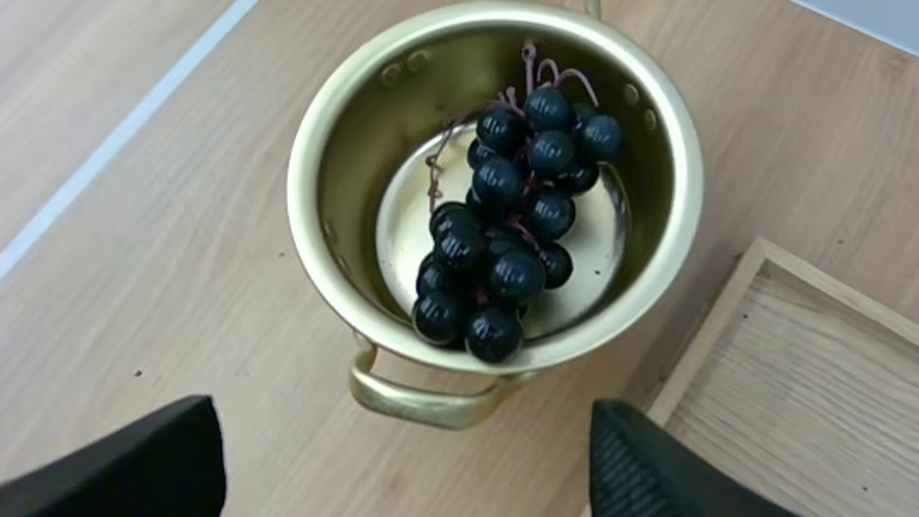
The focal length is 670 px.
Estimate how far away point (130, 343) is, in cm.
32.7
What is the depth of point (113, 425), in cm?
31.3
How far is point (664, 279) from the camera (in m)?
0.243
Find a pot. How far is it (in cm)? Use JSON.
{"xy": [370, 129], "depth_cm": 30.9}
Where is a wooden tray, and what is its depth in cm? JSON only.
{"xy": [824, 401], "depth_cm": 28.2}
